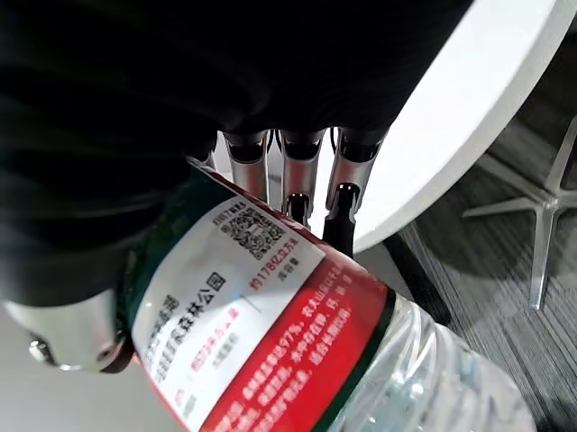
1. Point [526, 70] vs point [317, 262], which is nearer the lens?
point [317, 262]
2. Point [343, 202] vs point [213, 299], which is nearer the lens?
point [213, 299]
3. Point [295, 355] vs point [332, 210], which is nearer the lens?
point [295, 355]
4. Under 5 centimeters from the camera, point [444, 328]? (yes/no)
no
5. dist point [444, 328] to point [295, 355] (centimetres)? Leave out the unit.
4.6
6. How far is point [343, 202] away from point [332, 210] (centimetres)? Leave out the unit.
0.6
